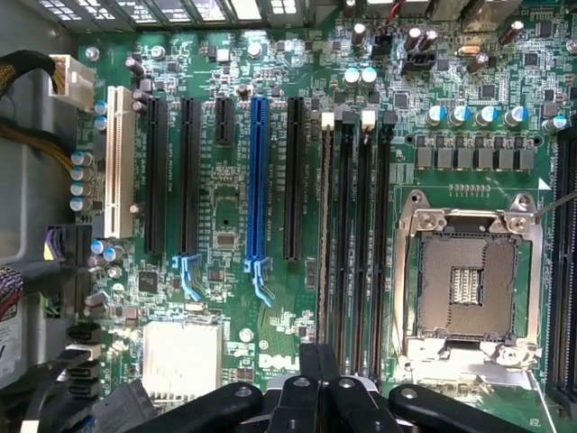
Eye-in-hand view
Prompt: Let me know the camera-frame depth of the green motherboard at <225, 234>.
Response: 21.0 cm

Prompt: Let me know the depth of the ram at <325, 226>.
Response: 20.1 cm

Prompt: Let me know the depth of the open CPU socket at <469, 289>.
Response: 19.5 cm

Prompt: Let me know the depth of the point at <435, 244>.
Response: 19.5 cm

